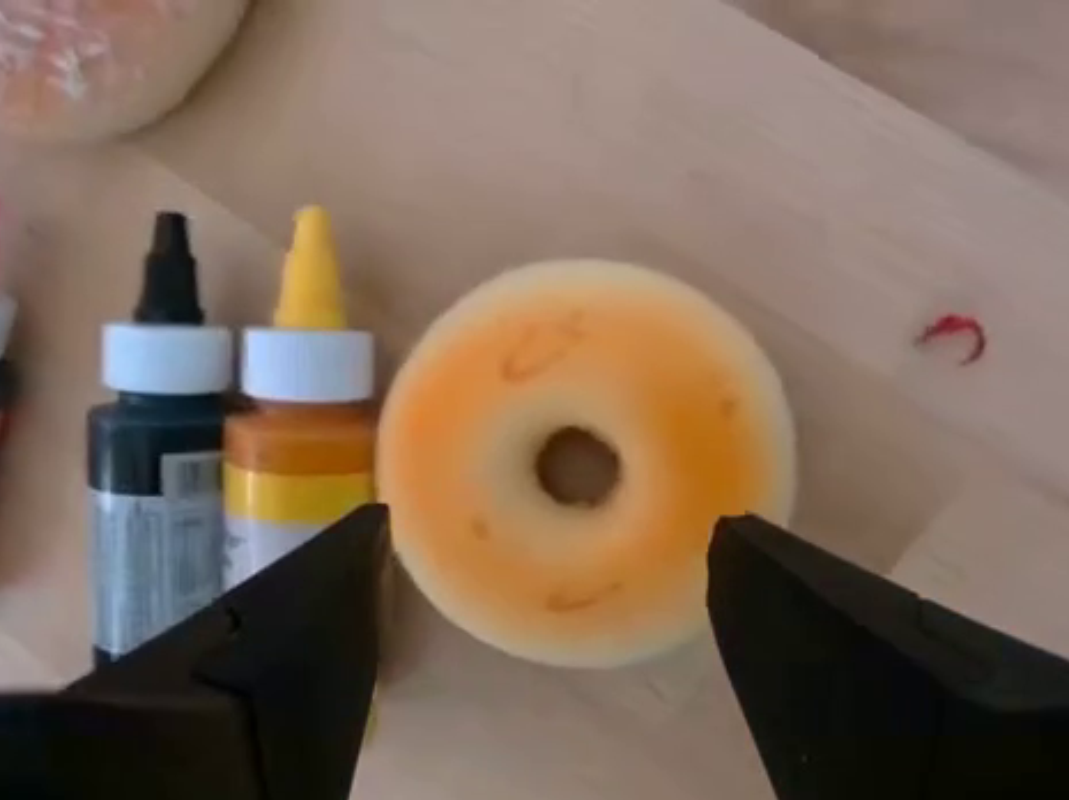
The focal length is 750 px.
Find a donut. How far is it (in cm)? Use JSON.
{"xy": [582, 352], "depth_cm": 13.9}
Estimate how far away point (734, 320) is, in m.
0.140
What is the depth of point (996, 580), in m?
0.149
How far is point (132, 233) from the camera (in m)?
0.187
